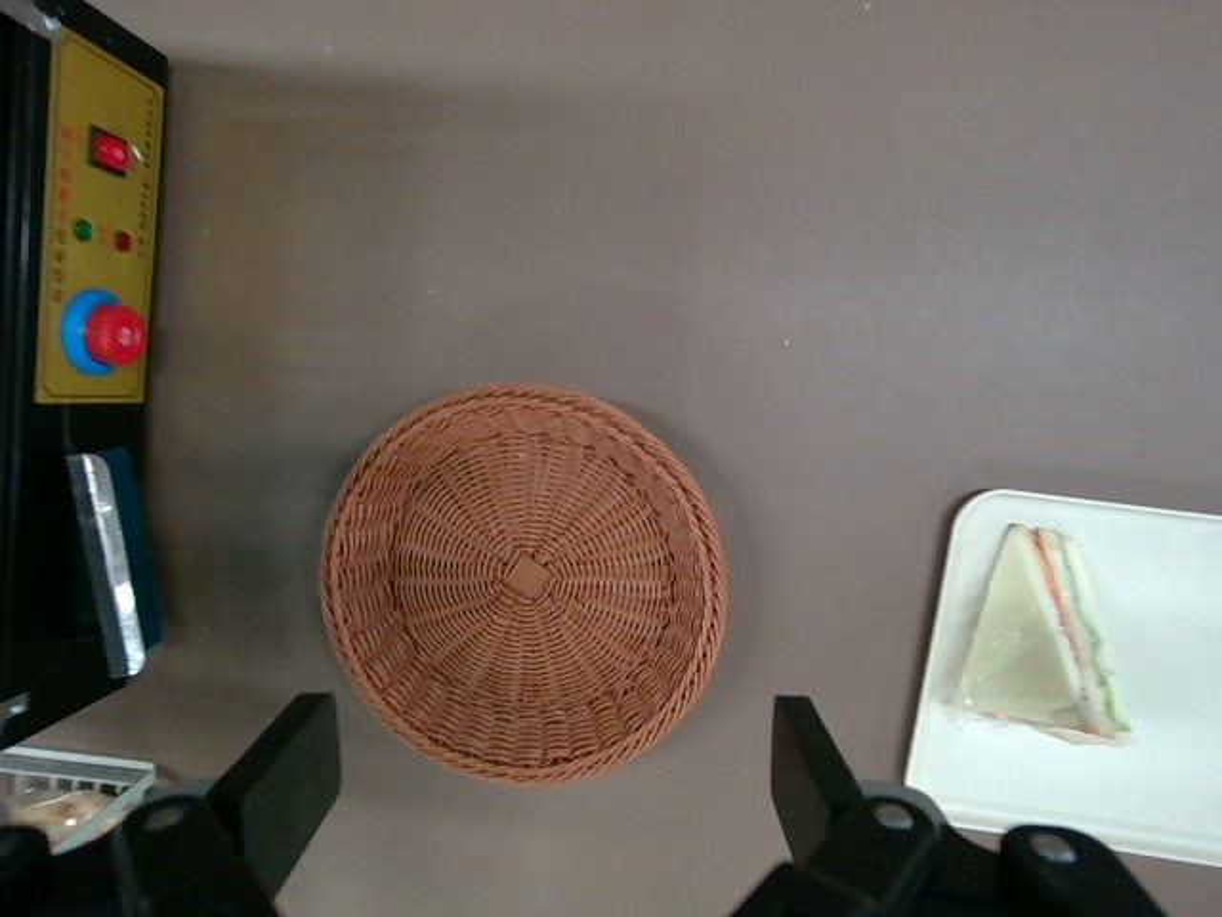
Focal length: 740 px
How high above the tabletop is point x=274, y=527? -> 0.0in
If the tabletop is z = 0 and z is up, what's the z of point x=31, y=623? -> 4.7in
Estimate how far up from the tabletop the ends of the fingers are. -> 15.9in
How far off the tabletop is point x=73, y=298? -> 3.8in
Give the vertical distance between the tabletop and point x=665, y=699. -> 2.0in
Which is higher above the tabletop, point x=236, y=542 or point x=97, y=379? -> Point x=97, y=379
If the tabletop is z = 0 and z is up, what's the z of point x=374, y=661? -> 1.6in
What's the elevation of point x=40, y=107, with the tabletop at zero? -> 5.0in
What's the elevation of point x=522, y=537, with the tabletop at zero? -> 0.6in
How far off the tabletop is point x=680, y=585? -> 0.9in
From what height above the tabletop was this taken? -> 21.9in
